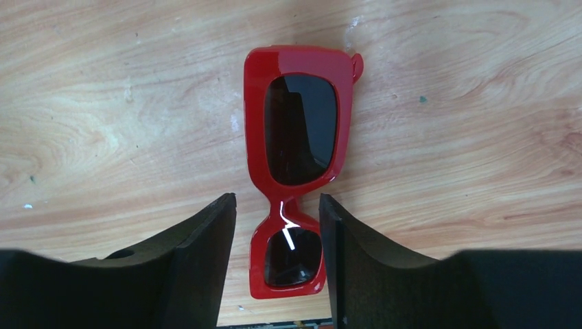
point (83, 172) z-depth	17.9 centimeters
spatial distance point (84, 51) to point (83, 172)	7.4 centimeters
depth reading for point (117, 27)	13.8 centimeters
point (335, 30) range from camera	12.9 centimeters
